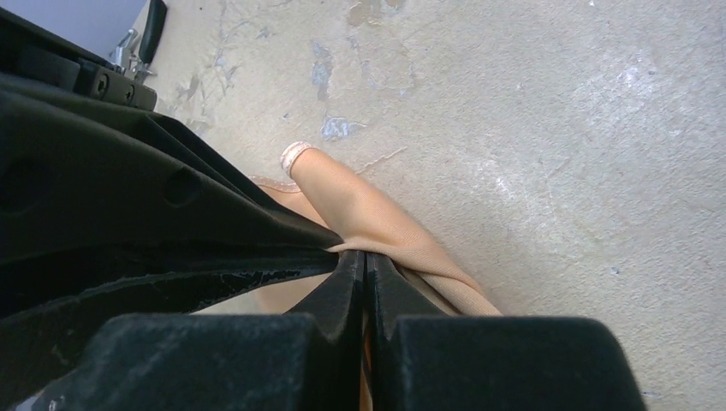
distance from camera to point 211,265?
(A) 45mm
(B) 210mm
(C) 97mm
C
Which one is less deep in the scene, point 332,133 or point 614,120?
(A) point 614,120
(B) point 332,133
A
Farther one, point 484,64 or point 635,265?
(A) point 635,265
(B) point 484,64
B
How do point 672,29 and point 330,20 compare, which is closer to the camera?
(A) point 672,29
(B) point 330,20
A
I'm wondering how far point 484,64 is from point 635,265.
(A) 89mm
(B) 189mm
(C) 42mm
(D) 20mm
A
